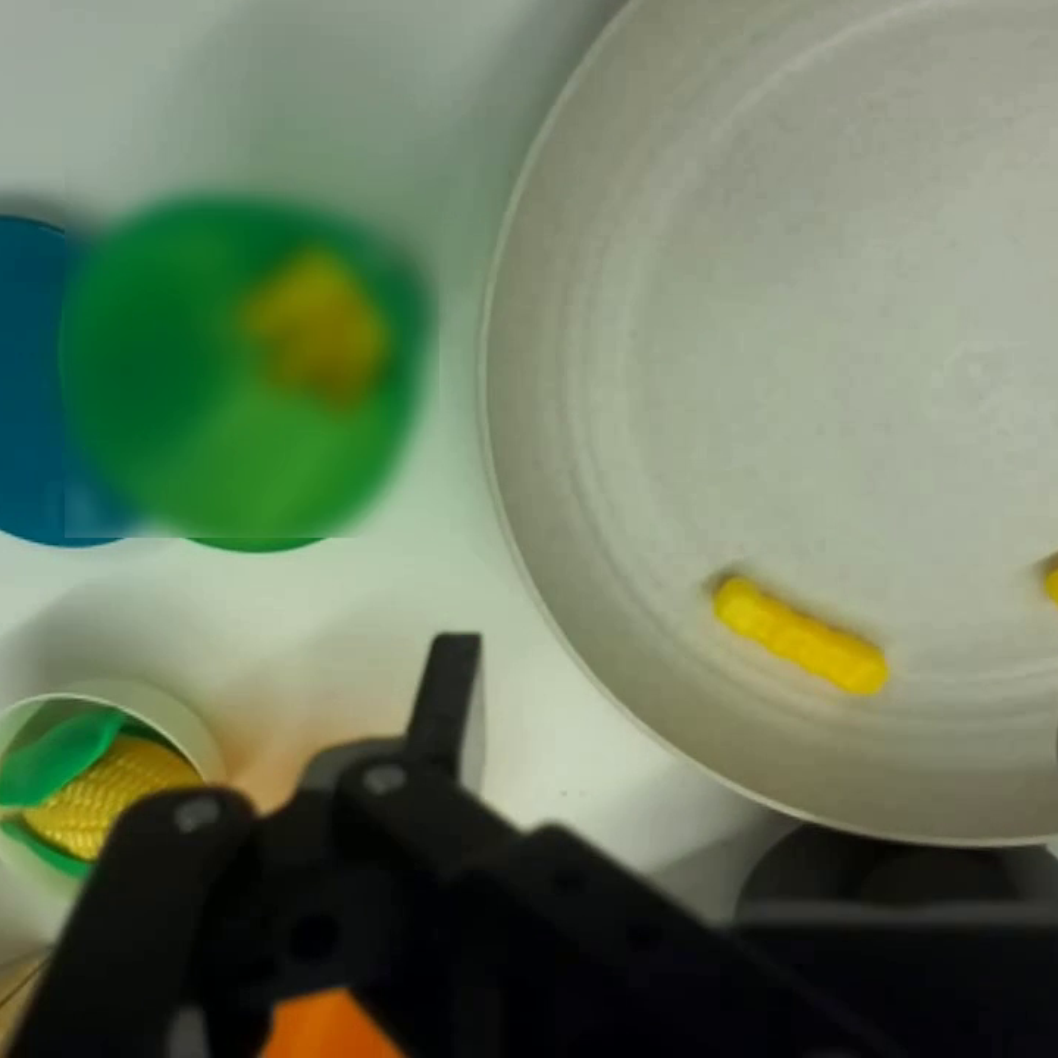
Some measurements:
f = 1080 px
- Edge to edge, how wide is the green cup, in centimeters?
- Approximately 7.6 centimetres
- I'd like to know the distance between the green cup seen at (244, 460) and the white plate seen at (976, 262). Use centimeters.
- Approximately 18.8 centimetres
